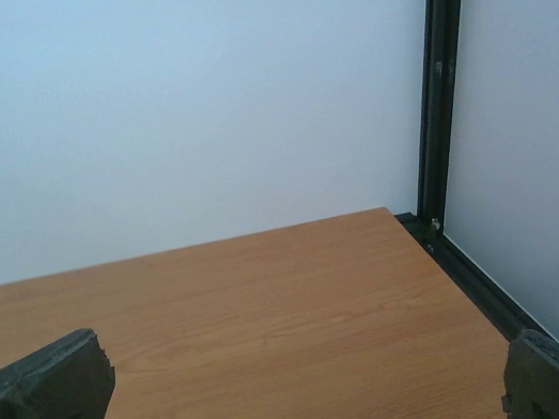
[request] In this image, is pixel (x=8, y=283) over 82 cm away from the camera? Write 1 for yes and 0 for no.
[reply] 0
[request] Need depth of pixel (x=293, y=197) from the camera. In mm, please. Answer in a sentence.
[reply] Seen from the camera, pixel (x=293, y=197) lies at a depth of 564 mm.
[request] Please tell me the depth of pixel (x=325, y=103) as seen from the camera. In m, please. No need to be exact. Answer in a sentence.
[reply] Seen from the camera, pixel (x=325, y=103) lies at a depth of 0.51 m.
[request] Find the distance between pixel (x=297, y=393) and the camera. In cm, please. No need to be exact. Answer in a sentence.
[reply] The camera sees pixel (x=297, y=393) at a depth of 34 cm.
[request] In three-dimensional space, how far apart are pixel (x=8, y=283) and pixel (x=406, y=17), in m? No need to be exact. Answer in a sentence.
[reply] The real-world distance between pixel (x=8, y=283) and pixel (x=406, y=17) is approximately 0.59 m.
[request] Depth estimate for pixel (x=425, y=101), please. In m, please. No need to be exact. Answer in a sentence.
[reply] Measured from the camera, pixel (x=425, y=101) is 0.52 m away.
